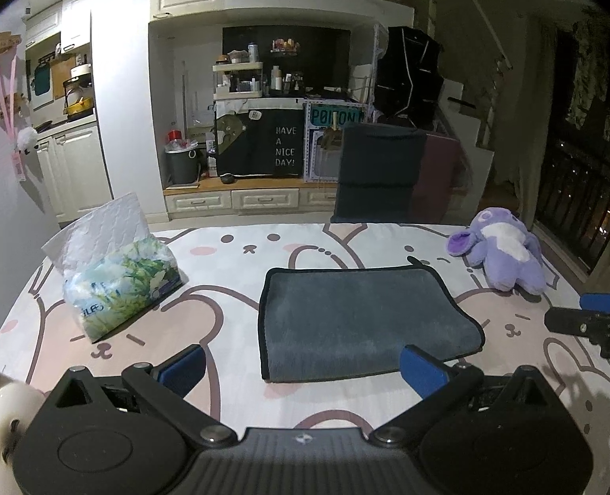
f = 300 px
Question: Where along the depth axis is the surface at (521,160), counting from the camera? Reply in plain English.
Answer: I'd say 90.1 inches.

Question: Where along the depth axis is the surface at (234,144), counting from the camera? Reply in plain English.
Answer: I'd say 75.9 inches.

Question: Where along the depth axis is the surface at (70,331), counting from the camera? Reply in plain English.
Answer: I'd say 12.9 inches.

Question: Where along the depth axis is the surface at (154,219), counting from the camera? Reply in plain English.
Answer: I'd say 79.9 inches.

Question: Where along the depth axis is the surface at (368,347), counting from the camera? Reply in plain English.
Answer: I'd say 12.9 inches.

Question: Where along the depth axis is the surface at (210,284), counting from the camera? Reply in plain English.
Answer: I'd say 17.2 inches.

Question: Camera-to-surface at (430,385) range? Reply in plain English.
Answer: It's 4.1 inches away.

